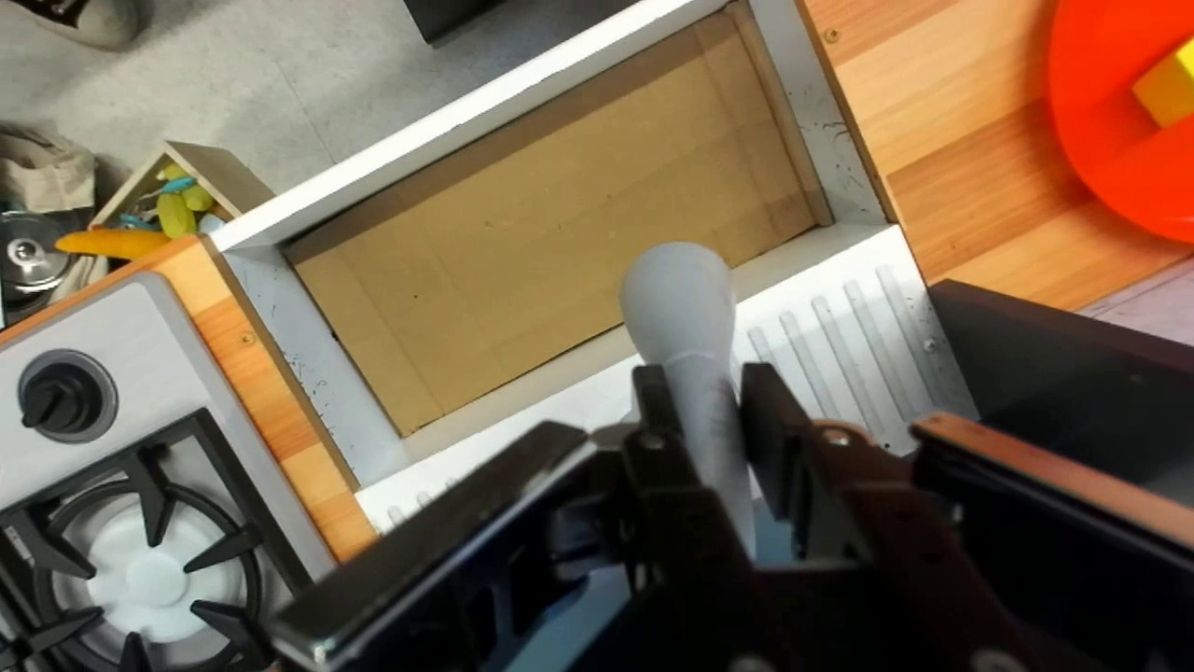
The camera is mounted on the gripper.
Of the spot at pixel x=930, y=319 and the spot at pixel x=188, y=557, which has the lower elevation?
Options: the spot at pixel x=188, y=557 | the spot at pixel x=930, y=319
the spot at pixel x=930, y=319
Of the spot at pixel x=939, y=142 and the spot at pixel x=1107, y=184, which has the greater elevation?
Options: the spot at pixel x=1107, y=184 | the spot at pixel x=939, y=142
the spot at pixel x=1107, y=184
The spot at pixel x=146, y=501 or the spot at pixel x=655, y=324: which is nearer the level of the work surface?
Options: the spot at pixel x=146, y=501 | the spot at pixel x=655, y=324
the spot at pixel x=146, y=501
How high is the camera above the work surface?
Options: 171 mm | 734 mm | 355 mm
355 mm
